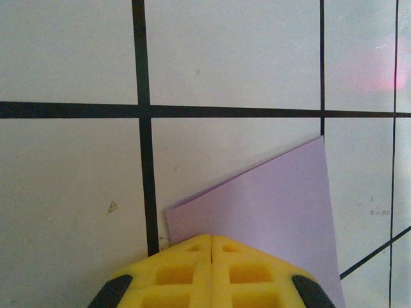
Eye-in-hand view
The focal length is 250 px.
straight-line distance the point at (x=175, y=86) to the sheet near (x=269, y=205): 6.8 centimeters
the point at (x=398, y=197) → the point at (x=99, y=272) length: 23.1 centimeters
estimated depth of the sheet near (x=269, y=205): 11.5 centimeters
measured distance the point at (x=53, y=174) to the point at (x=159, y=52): 4.8 centimeters
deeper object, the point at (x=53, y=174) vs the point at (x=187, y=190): the point at (x=187, y=190)
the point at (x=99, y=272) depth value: 7.4 centimeters
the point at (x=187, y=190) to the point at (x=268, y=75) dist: 6.2 centimeters
